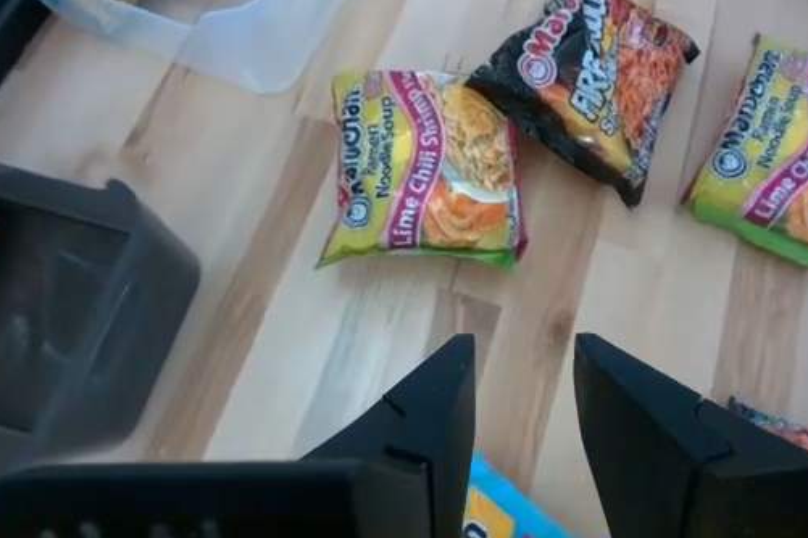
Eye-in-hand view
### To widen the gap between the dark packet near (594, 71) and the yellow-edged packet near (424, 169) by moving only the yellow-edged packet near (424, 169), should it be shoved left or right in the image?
left

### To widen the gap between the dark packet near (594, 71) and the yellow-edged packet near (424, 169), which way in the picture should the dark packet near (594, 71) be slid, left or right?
right

